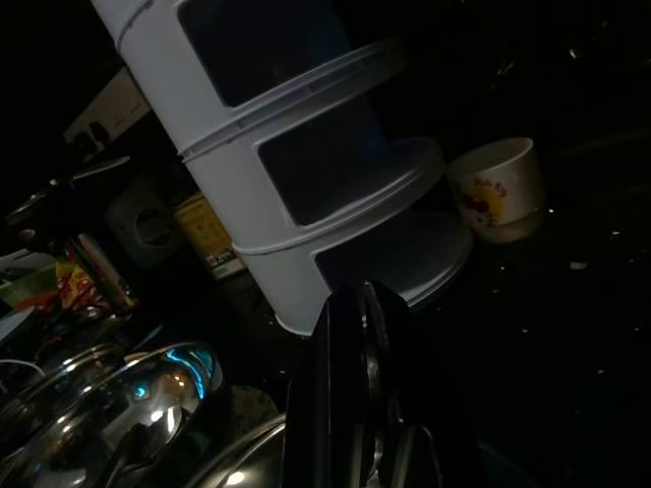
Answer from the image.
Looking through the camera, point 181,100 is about 13.1 in away.
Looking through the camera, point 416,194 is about 13.8 in away.
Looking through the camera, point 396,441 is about 2.6 in away.
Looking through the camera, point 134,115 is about 29.0 in away.
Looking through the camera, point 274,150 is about 13.3 in away.
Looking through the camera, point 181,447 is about 9.3 in away.
